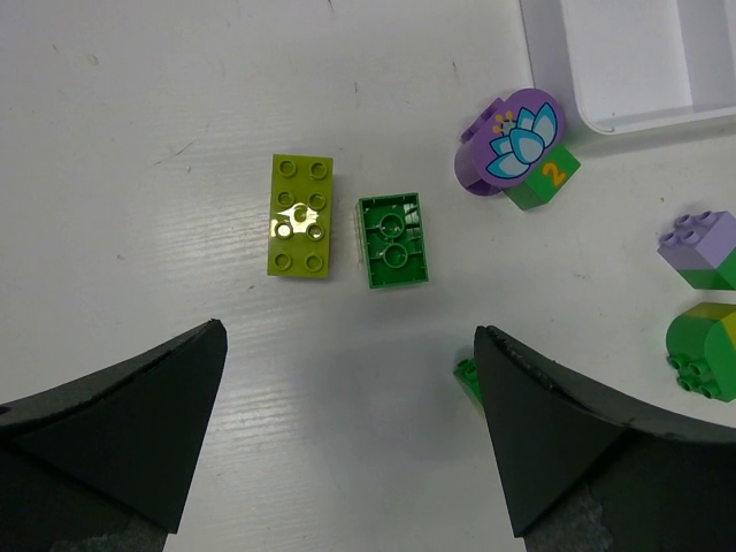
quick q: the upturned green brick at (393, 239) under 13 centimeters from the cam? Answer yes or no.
no
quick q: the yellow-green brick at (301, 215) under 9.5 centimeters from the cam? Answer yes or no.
no
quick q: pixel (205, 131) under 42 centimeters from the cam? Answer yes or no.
yes
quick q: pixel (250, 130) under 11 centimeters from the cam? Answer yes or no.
no
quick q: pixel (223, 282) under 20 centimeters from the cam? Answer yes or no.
no
